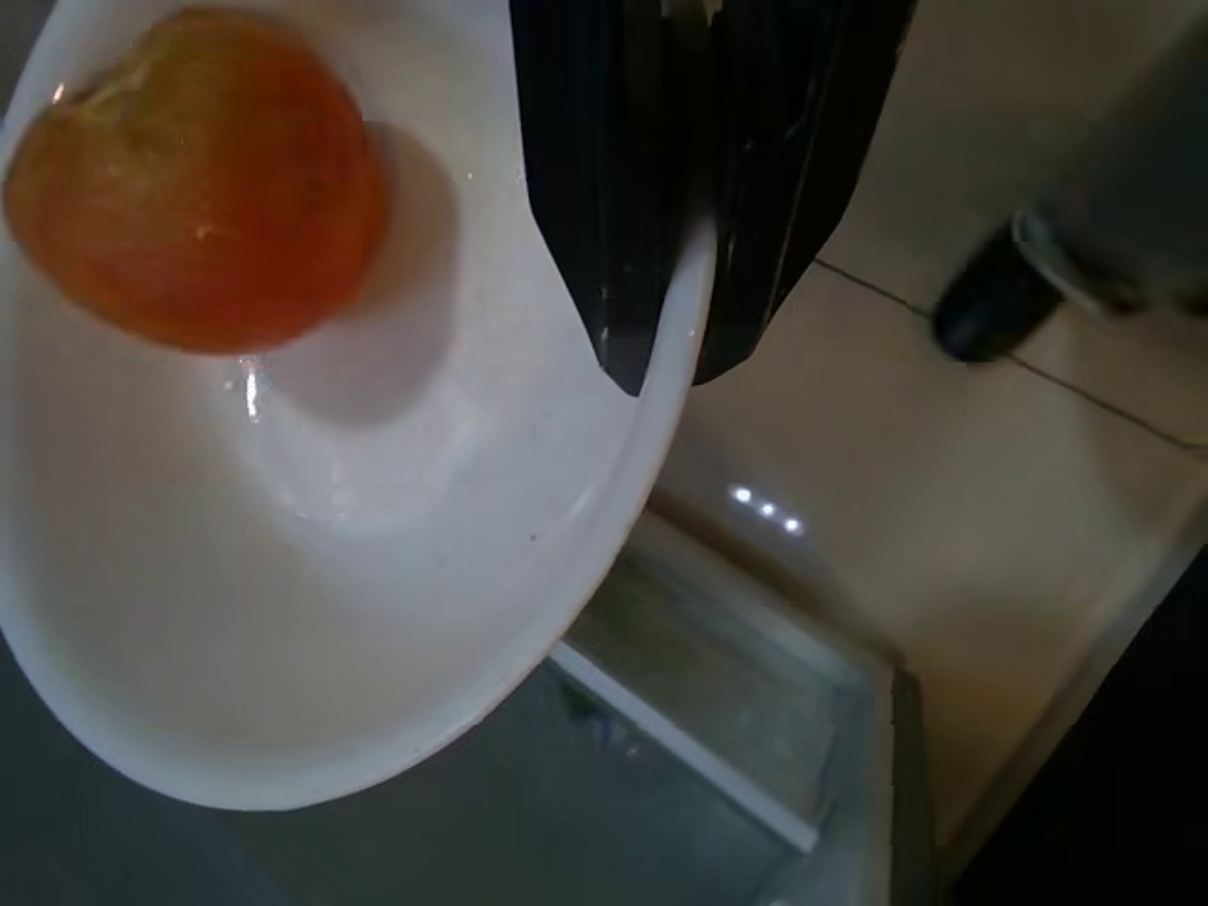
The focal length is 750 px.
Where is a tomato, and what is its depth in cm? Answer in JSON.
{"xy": [187, 180], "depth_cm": 10.7}
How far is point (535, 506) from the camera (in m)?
0.120
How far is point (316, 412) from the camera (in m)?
0.155
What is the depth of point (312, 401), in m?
0.155
